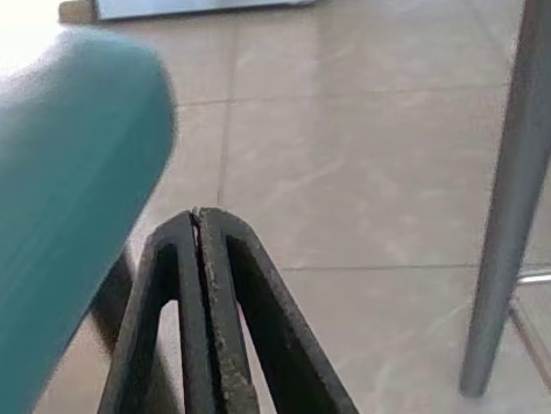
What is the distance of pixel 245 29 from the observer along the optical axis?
206.6 centimetres

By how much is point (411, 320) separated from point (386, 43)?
0.984 m

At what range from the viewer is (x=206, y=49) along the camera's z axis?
196.3 cm

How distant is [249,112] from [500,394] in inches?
34.45

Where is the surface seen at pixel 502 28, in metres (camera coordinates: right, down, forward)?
(0.536, -0.427, 1.949)

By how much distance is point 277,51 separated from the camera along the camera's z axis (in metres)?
1.922

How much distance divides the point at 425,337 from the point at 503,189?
0.330 meters

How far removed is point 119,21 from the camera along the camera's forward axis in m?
2.169

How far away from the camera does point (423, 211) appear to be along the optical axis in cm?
133.5

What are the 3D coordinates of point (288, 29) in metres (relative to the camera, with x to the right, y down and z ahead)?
(0.027, -0.467, 2.045)

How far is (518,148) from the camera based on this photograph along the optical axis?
0.786 metres

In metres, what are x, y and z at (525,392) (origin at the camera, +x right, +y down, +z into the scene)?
(0.313, 0.237, 0.999)

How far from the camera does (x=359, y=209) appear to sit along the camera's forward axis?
134.7cm

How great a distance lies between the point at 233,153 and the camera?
151.8cm

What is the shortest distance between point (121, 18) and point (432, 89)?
3.106ft

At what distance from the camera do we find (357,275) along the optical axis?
1.196m
